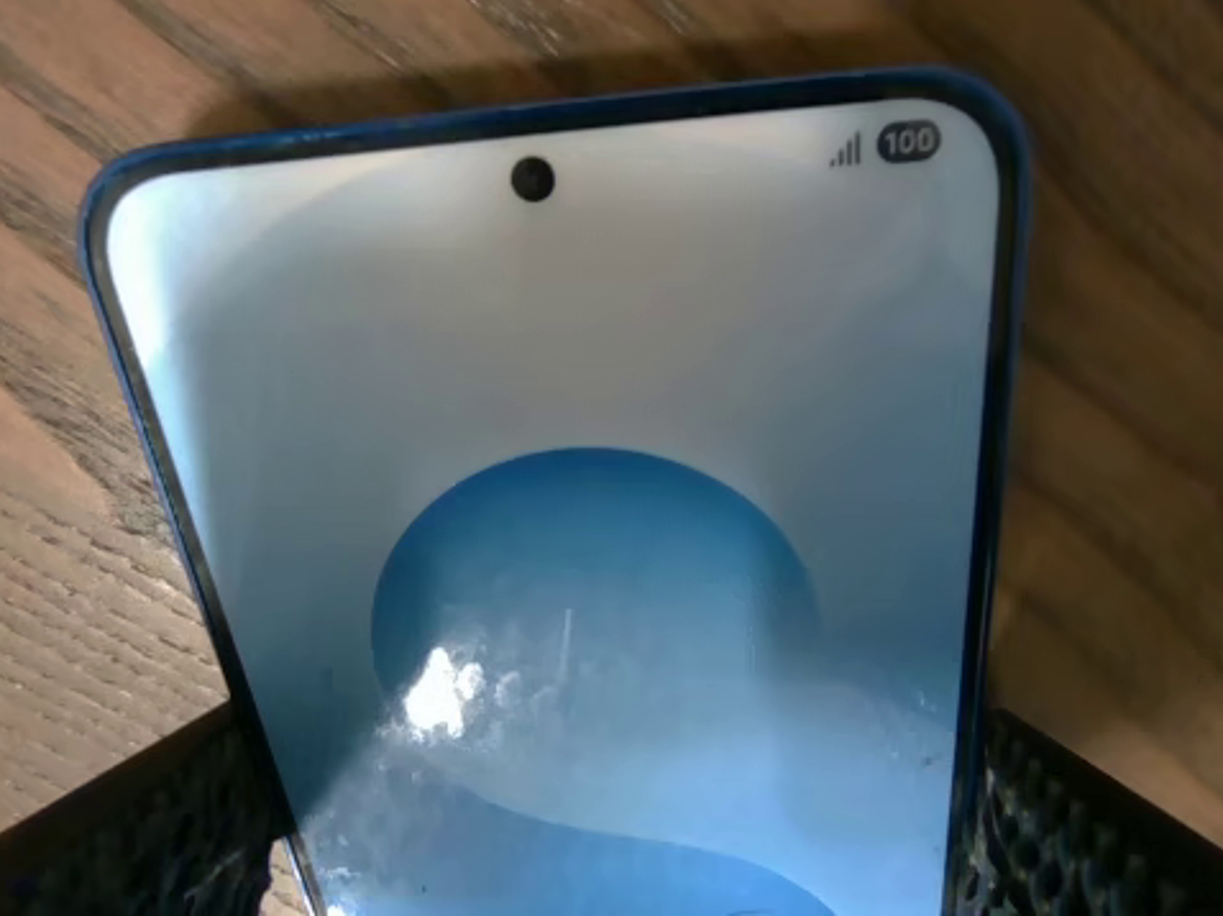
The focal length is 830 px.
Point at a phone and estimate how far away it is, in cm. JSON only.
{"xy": [564, 354], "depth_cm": 7.0}
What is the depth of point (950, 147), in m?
0.064
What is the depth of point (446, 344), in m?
0.070
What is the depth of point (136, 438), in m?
0.085
